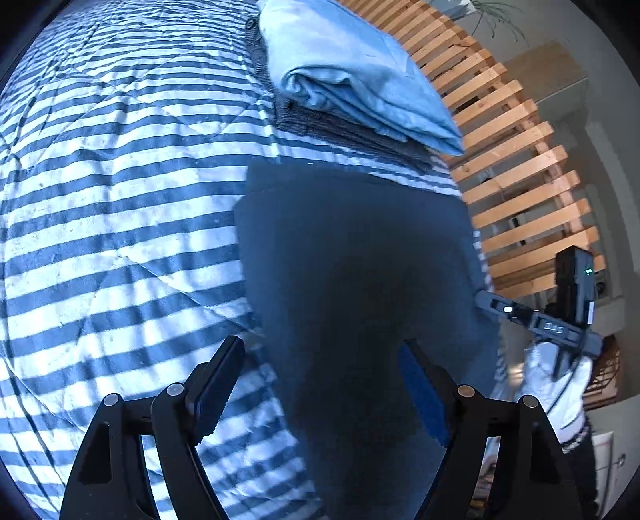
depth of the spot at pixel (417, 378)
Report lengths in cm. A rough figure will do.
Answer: 8 centimetres
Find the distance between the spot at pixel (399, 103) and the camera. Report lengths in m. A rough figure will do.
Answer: 0.18 metres
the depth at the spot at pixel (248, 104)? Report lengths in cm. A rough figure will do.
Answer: 16 centimetres
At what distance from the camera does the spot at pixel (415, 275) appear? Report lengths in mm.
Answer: 191 millimetres
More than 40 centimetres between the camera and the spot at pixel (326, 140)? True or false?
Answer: False
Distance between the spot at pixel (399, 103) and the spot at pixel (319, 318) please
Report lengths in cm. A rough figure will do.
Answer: 20 centimetres
